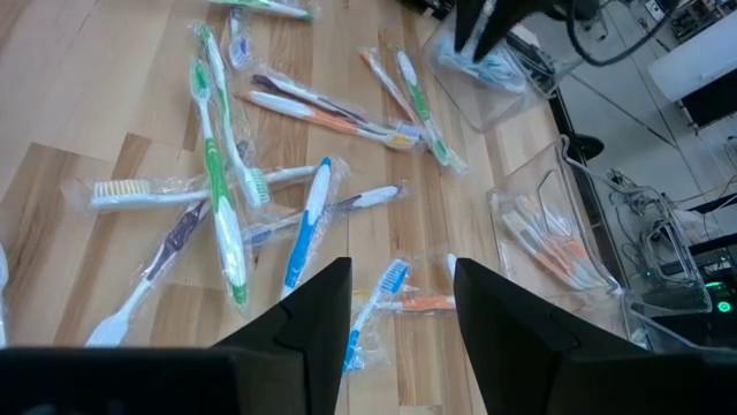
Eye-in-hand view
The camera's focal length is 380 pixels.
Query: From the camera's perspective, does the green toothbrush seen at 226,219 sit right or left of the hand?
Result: left
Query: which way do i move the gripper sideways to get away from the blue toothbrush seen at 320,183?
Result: right
